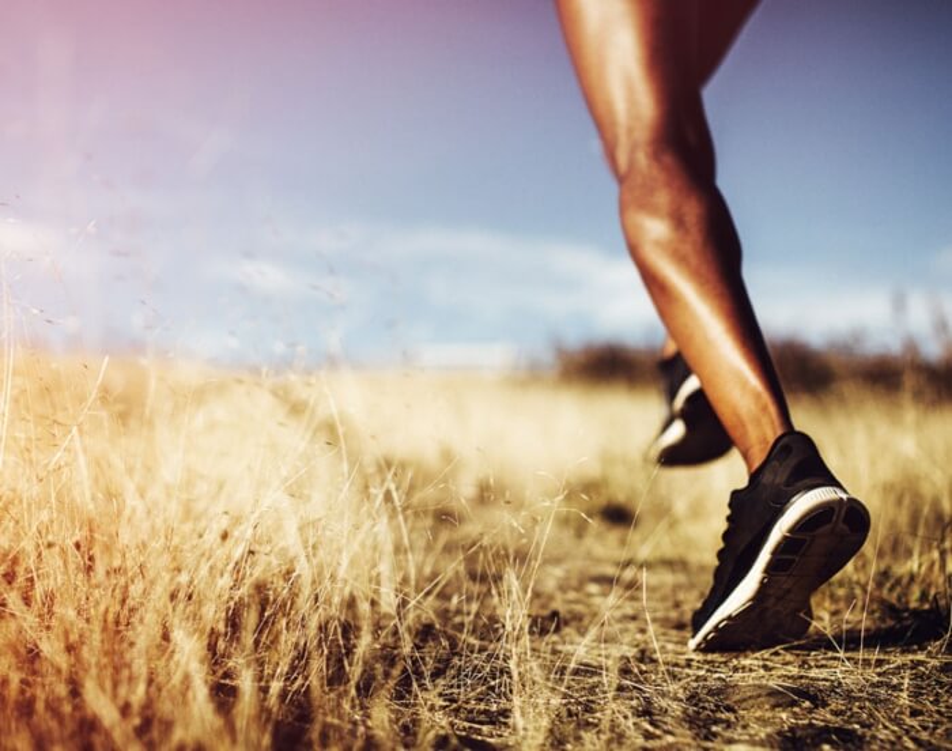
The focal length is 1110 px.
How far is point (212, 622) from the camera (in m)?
1.015
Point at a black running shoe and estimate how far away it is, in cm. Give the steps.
Pixel: (778, 550)
Opposite edges: (729, 648), (822, 460)
Apparent size = √((822 − 729)² + (648 − 460)²) = 210 px
Physical size ≈ 20.0 cm
Distance = focal length × physical size / apparent size = 1110 × 20.0 / 210 = 105.7 cm
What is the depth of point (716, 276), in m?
1.148
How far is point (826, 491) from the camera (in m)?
1.014
